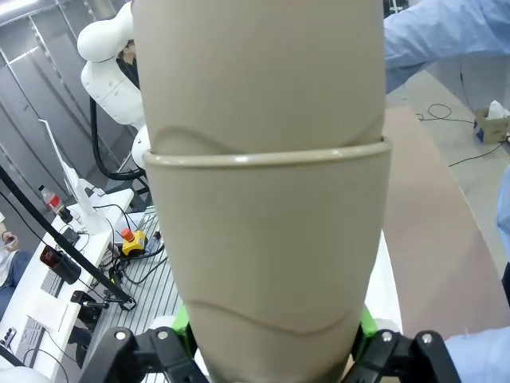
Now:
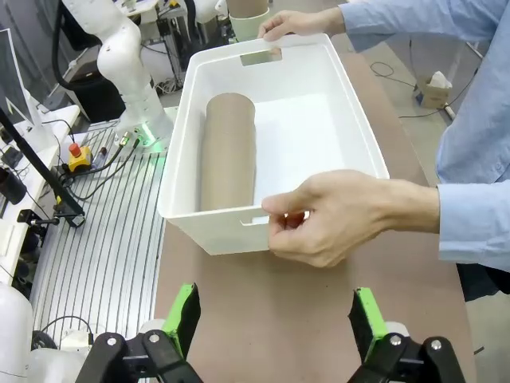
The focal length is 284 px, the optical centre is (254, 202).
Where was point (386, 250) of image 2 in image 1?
hidden
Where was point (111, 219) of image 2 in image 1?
[161, 305]
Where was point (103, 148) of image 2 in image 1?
[157, 233]
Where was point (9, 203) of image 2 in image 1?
[65, 283]
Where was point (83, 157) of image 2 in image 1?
[136, 242]
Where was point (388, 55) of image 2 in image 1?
[444, 94]
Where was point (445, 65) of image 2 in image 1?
[499, 92]
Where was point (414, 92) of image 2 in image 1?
[475, 130]
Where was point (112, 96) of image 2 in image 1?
hidden
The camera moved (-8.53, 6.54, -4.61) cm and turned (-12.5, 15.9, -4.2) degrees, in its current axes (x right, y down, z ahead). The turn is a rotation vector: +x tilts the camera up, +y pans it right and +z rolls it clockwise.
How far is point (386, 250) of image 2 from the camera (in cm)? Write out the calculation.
In image 1: hidden, so can't triangulate
Depth by eye ≈ 50.7 cm
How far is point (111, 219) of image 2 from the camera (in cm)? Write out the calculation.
In image 1: (161, 305)
Lens distortion: too large to triangulate
Depth by eye ≈ 78.5 cm
